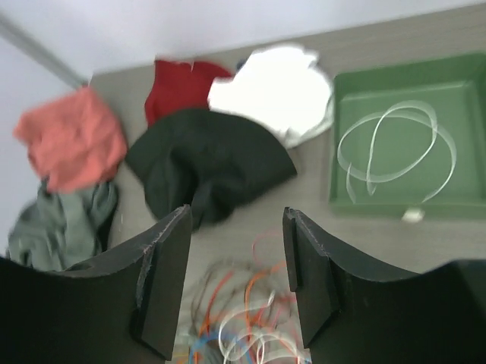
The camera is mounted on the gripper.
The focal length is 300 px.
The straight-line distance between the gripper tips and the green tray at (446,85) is 40.6 centimeters.
